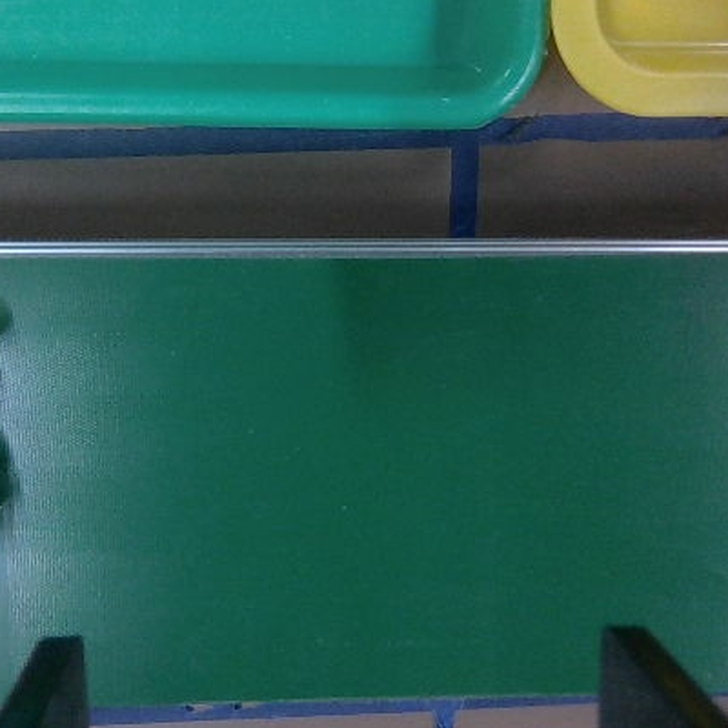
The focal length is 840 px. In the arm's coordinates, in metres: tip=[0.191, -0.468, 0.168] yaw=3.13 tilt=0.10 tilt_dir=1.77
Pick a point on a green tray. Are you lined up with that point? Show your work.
Green tray: at (192, 17)
Spot straight below the gripper: (307, 472)
Offset right in the picture ≈ -0.035 m
Offset up in the picture ≈ 0.144 m
Picture right, in the arm's axes = (cos(yaw), sin(yaw)) = (cos(3.13), sin(3.13)) = (-1.000, 0.012)
Picture up, in the arm's axes = (-sin(yaw), cos(yaw)) = (-0.012, -1.000)
Move = offset right × picture right + offset up × picture up = -0.035 × (-1.000, 0.012) + 0.144 × (-0.012, -1.000) = (0.033, -0.144) m
Target = tip + move = (0.191, -0.468) + (0.033, -0.144) = (0.224, -0.612) m
Length of the move = √(0.033² + (-0.144)²) = 0.148 m
Lined up (within 0.02 m)? 0.148 ≥ 0.02, so no
